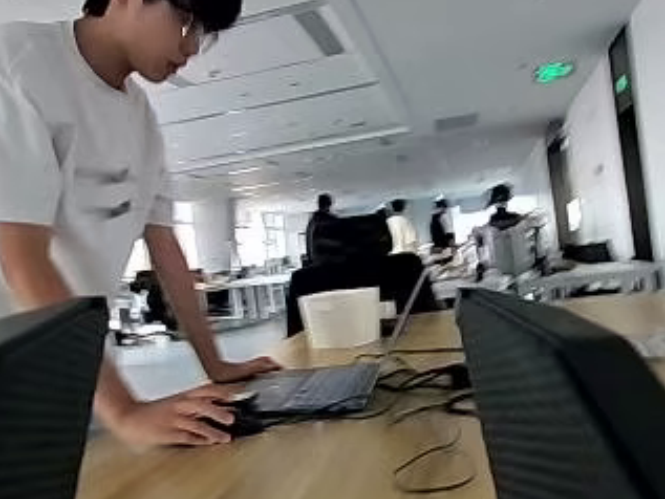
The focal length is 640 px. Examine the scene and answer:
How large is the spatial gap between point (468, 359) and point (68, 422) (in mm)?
60

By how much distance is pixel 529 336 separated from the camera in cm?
7.8

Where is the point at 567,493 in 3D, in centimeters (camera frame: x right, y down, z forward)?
(2.5, 2.7, 7.1)

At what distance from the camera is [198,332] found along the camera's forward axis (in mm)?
1001

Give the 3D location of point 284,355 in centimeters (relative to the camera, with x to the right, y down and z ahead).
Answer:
(-8.8, 19.1, 114.8)

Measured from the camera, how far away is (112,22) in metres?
0.869

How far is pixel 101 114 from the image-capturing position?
2.921 ft

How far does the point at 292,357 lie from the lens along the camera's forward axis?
3.727ft

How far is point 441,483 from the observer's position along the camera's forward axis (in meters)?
0.528

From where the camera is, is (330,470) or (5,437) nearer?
(5,437)

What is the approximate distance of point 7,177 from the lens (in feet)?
2.615

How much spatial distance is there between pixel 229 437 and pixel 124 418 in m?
0.125

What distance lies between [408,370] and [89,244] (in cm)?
49.5

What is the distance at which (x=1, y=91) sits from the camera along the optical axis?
0.807 meters

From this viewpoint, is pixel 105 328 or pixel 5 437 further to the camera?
pixel 105 328

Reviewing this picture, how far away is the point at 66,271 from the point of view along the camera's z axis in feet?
2.977

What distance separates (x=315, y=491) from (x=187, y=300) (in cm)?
52.3

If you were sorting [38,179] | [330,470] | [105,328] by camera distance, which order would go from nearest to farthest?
[105,328] → [330,470] → [38,179]

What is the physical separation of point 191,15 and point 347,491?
25.35 inches

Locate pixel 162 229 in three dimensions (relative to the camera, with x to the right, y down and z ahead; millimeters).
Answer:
(-277, -32, 1025)

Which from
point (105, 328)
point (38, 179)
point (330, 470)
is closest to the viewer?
point (105, 328)

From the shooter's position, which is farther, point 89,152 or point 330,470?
point 89,152

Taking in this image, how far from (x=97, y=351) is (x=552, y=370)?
65 mm
